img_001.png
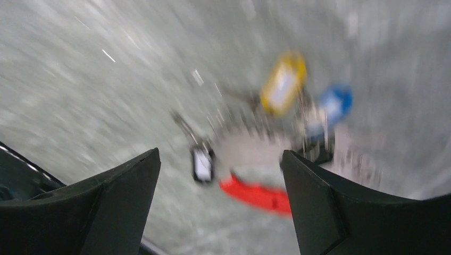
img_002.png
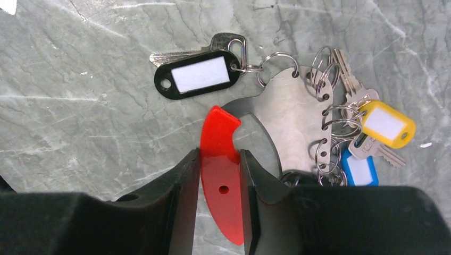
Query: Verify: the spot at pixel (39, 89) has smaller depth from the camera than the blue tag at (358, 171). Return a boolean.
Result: True
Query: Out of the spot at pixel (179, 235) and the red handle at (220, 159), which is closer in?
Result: The spot at pixel (179, 235).
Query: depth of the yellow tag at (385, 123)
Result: 14.8 cm.
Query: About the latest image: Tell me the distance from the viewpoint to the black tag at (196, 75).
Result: 12.9 cm.
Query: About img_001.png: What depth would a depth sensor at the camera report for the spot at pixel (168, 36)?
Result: 18.4 cm.
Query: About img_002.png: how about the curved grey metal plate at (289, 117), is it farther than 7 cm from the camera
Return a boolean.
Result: True
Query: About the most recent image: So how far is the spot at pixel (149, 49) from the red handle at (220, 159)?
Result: 7.8 cm.
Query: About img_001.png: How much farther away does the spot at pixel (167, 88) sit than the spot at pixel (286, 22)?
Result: 3.5 cm.
